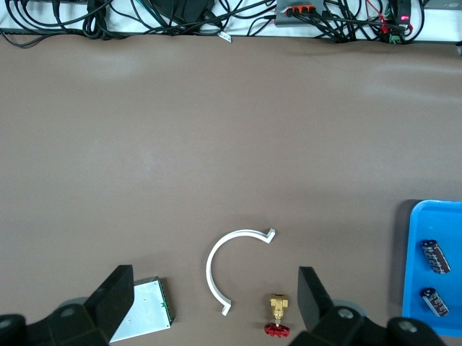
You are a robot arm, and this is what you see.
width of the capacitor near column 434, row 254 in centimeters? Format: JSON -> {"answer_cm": 3.1}
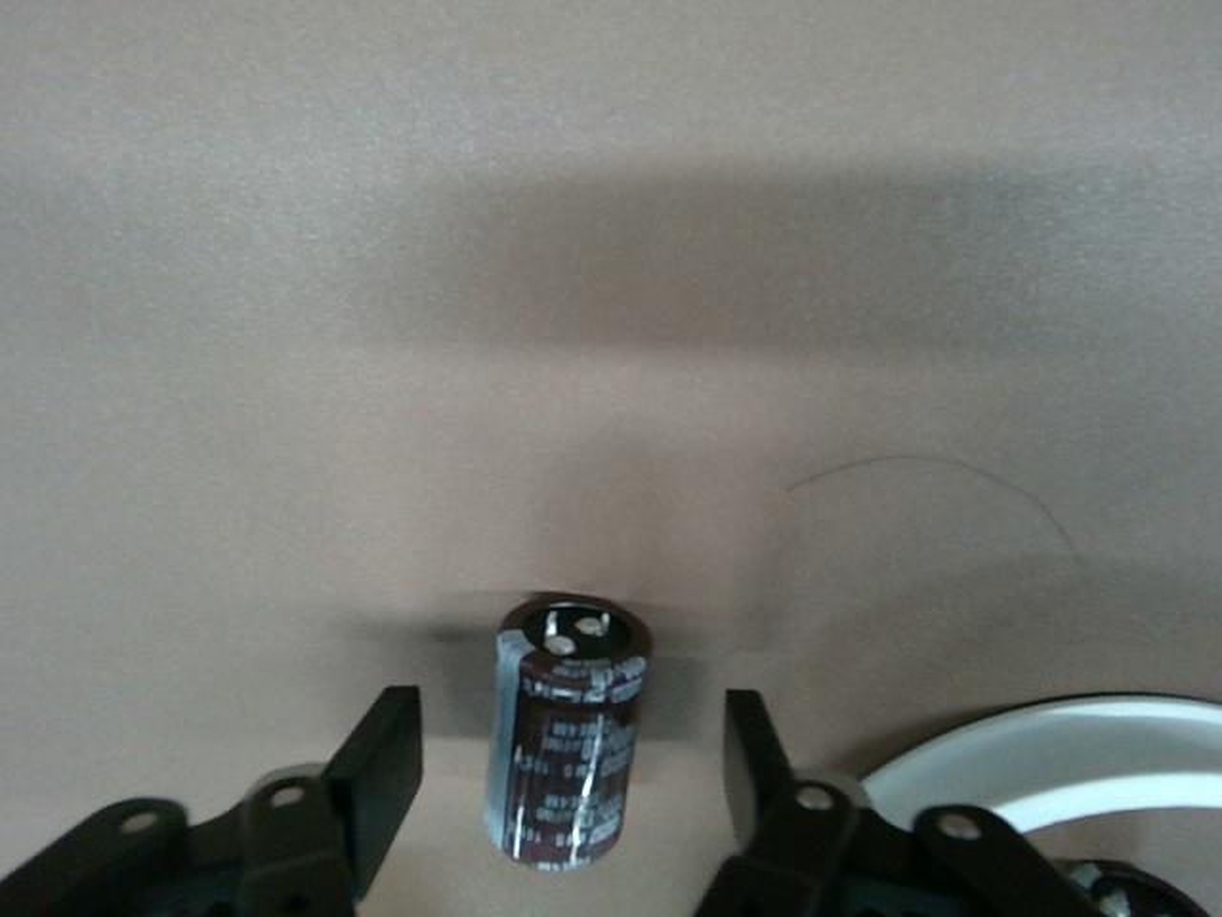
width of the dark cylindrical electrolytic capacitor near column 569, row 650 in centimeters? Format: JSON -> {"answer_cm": 2.6}
